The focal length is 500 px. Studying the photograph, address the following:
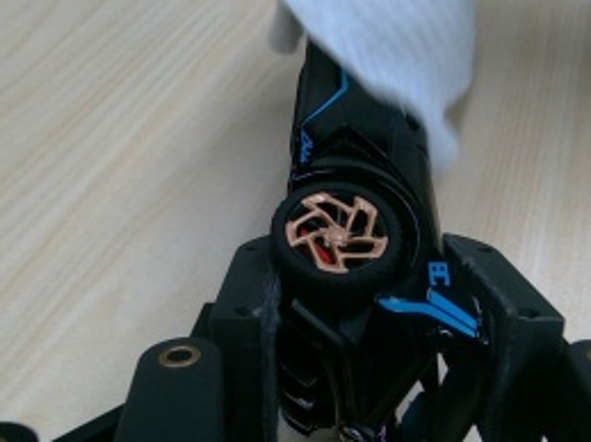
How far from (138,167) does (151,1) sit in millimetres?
109

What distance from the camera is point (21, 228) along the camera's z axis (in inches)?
6.55

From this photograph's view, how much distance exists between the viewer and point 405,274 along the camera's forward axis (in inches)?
3.43

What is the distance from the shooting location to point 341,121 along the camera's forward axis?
10.1 centimetres

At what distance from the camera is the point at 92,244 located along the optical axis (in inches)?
6.39

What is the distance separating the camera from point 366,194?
0.299 ft

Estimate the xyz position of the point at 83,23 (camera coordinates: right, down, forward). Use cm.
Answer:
(-9.7, -9.1, 23.6)

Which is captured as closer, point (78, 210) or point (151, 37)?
point (78, 210)

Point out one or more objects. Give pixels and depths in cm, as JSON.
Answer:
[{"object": "black toy car", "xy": [354, 213], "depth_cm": 9.0}]

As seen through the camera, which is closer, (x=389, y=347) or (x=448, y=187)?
(x=389, y=347)

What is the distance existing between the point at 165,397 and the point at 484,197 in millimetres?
142

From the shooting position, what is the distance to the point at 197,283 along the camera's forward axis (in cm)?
15.3

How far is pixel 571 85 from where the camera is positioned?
20.7 cm

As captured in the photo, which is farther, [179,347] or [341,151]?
[341,151]

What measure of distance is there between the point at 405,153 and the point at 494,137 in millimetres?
108

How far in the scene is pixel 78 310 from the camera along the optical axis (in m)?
0.148

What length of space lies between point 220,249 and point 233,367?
91mm

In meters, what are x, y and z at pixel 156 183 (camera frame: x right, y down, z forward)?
(-0.049, -0.013, 0.177)
